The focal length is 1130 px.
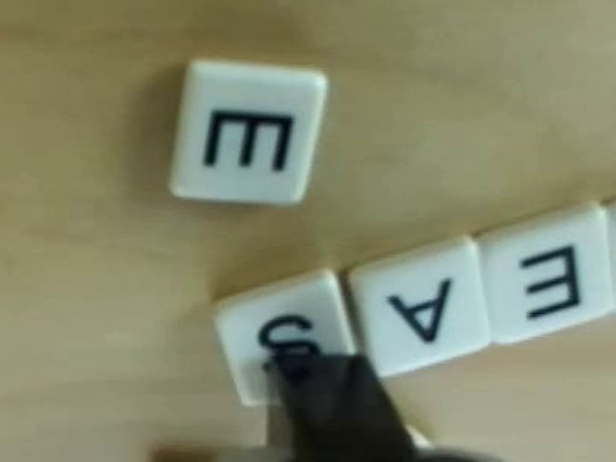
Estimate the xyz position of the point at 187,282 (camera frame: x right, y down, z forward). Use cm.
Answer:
(-1.8, 0.8, 16.6)

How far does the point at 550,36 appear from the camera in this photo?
0.160 m

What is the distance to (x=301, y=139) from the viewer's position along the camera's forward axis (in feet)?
0.506

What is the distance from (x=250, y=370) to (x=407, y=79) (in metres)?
0.049

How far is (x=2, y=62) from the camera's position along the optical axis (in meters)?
0.144

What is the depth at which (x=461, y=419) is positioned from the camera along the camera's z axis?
190 millimetres

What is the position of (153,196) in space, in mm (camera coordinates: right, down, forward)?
(-22, -5, 158)

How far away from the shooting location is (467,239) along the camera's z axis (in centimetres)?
17.1

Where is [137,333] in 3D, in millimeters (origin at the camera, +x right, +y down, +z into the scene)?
(-26, 15, 168)

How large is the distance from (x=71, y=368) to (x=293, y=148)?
49mm

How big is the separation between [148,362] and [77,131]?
4.0 centimetres

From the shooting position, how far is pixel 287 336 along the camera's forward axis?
0.169 m

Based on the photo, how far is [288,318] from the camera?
16.8cm

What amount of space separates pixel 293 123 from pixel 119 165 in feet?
0.080

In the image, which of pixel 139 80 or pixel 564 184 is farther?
pixel 564 184

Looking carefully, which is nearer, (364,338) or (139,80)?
(139,80)

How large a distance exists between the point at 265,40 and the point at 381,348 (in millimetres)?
51

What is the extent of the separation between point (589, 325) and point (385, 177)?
4.5 centimetres

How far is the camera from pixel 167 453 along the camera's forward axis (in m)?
0.181

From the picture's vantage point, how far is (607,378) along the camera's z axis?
192 mm
